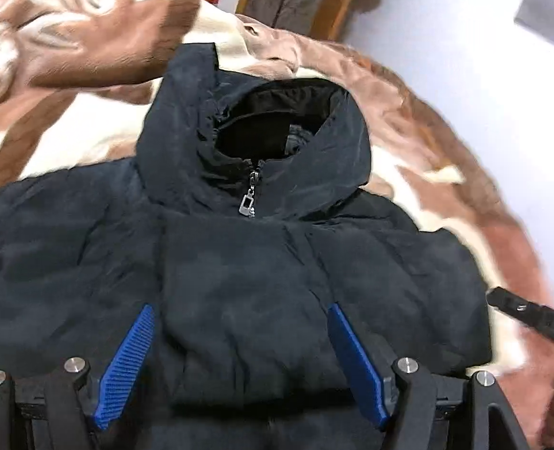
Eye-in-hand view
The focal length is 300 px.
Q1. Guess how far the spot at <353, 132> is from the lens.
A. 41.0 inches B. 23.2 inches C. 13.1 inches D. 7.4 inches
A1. C.

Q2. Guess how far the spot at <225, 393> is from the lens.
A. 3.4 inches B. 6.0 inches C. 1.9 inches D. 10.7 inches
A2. B.

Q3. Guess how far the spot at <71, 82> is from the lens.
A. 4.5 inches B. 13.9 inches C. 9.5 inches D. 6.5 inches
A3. B.

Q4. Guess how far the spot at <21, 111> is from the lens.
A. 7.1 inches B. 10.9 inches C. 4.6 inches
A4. B.

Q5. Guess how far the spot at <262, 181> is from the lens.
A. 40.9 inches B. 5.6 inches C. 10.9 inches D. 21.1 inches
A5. C.

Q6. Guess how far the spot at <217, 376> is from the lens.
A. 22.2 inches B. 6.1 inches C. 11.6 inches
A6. B.

